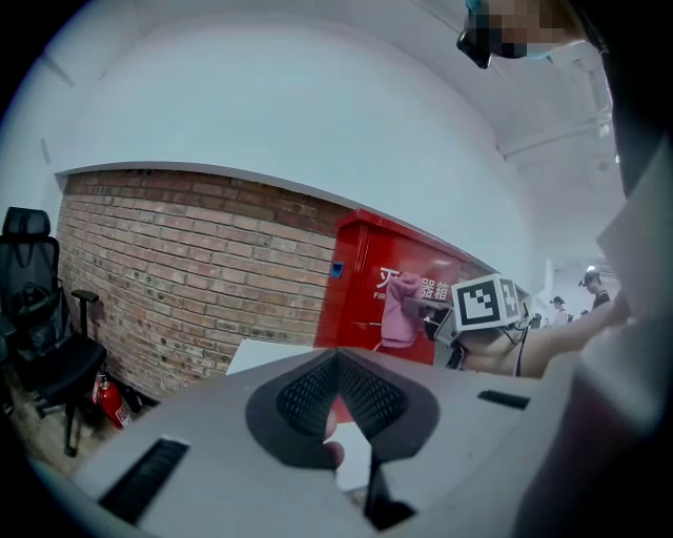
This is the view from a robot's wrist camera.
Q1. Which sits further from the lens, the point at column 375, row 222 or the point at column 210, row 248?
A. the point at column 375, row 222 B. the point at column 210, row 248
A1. B

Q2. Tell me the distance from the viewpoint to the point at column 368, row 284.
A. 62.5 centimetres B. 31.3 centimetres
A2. B

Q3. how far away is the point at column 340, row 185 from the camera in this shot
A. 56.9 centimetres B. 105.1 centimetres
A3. A

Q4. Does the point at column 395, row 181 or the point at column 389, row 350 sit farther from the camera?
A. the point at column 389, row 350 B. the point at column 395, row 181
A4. B

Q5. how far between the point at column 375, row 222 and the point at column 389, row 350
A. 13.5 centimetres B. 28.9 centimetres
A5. B

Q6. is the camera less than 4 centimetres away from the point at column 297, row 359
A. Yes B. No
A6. B

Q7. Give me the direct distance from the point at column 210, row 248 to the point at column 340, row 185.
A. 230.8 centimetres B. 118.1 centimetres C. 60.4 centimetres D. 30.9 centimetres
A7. C

